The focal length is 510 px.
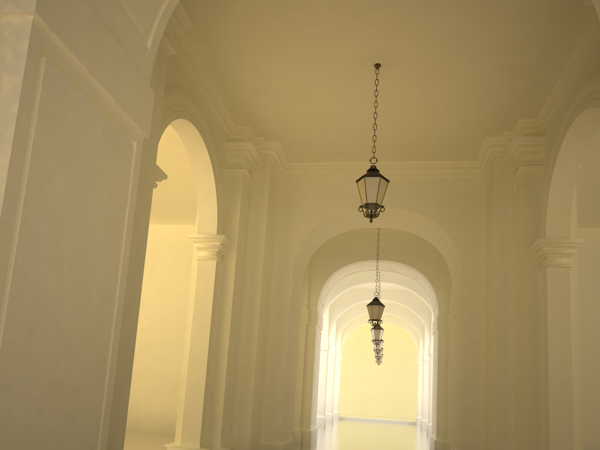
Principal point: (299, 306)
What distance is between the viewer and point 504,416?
361 inches

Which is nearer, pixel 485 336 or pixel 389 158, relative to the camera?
pixel 485 336

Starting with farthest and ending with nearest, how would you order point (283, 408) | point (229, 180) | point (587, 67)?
point (283, 408) → point (229, 180) → point (587, 67)

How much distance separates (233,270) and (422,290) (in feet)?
40.9

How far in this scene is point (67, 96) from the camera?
327 cm

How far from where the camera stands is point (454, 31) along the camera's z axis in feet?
23.4

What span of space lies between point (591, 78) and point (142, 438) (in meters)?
12.9

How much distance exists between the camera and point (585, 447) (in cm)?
1386

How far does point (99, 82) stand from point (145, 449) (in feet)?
32.4

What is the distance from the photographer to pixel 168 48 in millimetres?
6403

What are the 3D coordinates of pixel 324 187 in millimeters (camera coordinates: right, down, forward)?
(559, -2673, 11517)

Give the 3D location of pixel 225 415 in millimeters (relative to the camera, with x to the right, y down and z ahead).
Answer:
(-1363, 1975, 9361)

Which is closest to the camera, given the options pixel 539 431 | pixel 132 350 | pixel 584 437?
pixel 132 350

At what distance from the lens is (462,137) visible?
997cm

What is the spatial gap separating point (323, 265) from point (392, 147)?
581 cm

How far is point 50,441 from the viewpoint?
3.22 meters

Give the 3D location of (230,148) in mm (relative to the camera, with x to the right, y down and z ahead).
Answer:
(-1342, -3061, 9921)

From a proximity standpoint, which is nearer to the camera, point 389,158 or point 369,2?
point 369,2

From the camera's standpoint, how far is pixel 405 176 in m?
11.2

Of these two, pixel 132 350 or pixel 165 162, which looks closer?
pixel 132 350

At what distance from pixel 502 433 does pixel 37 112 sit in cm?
869

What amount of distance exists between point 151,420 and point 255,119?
1010 centimetres

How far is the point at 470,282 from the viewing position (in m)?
10.7
